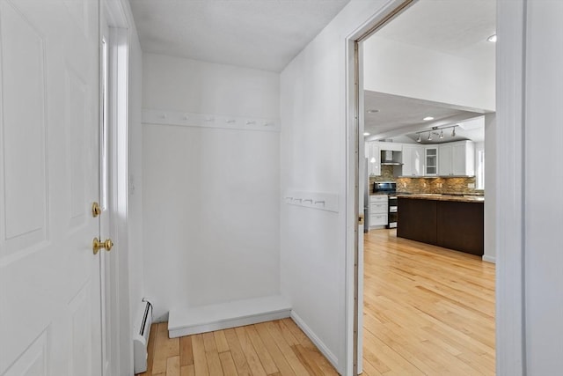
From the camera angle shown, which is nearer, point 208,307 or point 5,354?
point 5,354

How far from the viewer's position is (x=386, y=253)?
16.4 feet

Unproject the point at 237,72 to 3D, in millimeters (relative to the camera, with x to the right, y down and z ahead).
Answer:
(-418, -1108, 2783)

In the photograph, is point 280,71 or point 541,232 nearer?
point 541,232

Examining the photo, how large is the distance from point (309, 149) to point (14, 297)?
199 cm

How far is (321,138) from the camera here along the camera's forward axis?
215cm

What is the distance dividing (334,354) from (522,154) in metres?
1.67

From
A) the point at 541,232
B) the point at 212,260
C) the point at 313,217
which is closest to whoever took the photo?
the point at 541,232

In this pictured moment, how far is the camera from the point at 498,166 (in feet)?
3.10

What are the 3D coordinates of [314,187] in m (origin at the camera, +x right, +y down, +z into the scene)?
(0.26, -0.01, 2.26)

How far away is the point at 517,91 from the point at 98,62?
4.98 ft

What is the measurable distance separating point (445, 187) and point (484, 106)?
554 centimetres

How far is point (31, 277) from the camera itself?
0.63 m

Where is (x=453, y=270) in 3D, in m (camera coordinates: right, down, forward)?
(2.35, 1.13, 3.96)

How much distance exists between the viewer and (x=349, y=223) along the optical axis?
6.07ft

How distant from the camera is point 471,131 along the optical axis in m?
7.35

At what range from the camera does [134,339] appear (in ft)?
6.11

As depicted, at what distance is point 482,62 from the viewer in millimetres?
3299

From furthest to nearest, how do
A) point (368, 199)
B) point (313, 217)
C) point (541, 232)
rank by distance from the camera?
point (368, 199) → point (313, 217) → point (541, 232)

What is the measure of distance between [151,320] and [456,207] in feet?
16.5

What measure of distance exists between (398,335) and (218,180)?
2.02 m

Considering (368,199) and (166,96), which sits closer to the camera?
(166,96)

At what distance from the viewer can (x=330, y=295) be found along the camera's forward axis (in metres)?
2.02
